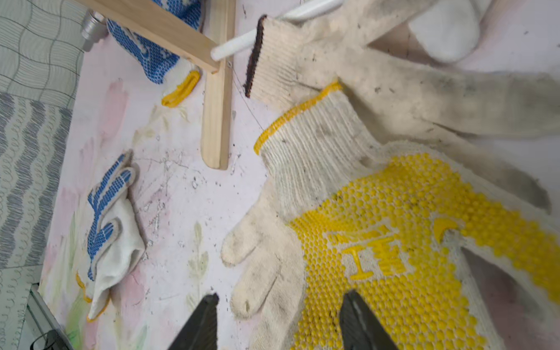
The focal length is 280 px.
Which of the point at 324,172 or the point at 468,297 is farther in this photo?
the point at 324,172

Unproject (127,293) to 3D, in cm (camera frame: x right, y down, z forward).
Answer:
(-20.3, 14.5, 38.4)

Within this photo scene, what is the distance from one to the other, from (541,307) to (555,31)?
0.406 feet

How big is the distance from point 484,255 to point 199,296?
24.9 centimetres

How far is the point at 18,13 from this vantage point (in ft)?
1.958

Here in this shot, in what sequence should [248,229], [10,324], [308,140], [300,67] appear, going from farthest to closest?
[10,324]
[248,229]
[300,67]
[308,140]

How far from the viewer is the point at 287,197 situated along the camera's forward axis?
0.177 m

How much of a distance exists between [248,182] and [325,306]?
0.124 m

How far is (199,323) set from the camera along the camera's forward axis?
81 mm

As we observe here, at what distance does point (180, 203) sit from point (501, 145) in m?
0.299

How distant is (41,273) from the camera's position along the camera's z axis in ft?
2.242

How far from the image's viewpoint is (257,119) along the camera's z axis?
26.5 cm

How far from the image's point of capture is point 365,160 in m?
0.166

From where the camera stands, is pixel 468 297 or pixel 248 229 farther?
pixel 248 229

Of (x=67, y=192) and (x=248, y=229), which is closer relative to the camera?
(x=248, y=229)

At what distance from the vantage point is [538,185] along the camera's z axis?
0.443 ft

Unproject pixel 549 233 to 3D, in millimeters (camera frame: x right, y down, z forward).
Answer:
(116, 23, 124)

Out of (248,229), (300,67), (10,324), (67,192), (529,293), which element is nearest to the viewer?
(529,293)

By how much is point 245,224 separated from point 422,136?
15.9 cm

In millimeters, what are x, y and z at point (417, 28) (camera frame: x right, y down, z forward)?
(81, -81, 160)

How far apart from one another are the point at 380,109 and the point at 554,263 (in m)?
0.102

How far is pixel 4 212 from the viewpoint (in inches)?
24.25

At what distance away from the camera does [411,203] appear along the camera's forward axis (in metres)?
0.143
